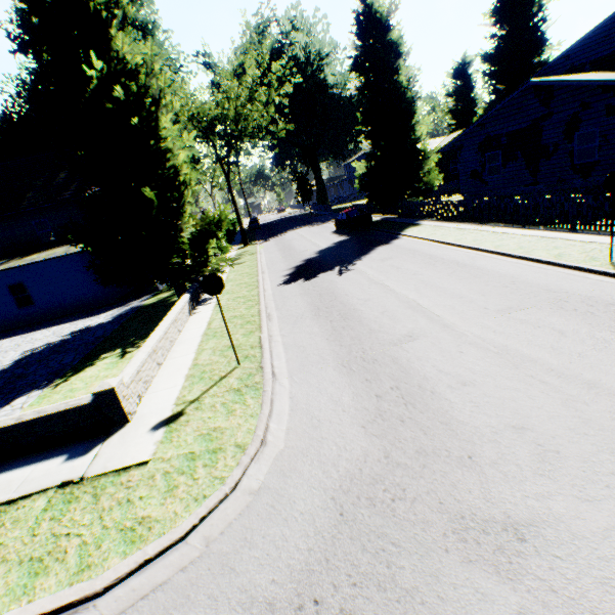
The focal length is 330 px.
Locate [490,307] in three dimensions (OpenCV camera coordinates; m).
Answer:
(4.52, -0.01, 8.07)

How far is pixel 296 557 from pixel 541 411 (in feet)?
12.4

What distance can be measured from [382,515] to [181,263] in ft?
44.2

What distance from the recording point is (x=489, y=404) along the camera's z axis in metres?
5.00

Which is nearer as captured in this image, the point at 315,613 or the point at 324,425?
the point at 315,613

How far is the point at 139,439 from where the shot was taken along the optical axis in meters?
6.08

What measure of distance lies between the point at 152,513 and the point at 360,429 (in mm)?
3094

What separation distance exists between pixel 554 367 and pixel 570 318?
2041 mm

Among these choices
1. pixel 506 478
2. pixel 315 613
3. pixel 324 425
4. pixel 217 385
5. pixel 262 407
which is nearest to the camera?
pixel 315 613

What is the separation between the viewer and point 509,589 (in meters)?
2.89

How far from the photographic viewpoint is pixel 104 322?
15877 mm

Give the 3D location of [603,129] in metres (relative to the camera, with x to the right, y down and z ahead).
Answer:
(14.74, -8.89, 16.08)

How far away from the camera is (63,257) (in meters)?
19.2

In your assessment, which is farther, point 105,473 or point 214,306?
point 214,306

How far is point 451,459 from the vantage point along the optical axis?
424 cm

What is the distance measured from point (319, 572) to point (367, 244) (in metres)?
17.9

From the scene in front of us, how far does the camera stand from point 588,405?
4547 mm

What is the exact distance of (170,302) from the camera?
55.4 feet

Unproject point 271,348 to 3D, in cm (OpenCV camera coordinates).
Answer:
(-96, 109, 880)

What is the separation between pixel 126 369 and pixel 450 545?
690cm

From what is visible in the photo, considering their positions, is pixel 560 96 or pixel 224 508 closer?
pixel 224 508

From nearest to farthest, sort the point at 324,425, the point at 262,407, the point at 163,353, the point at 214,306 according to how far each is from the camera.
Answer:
the point at 324,425, the point at 262,407, the point at 163,353, the point at 214,306

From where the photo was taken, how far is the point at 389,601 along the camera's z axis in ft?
9.90
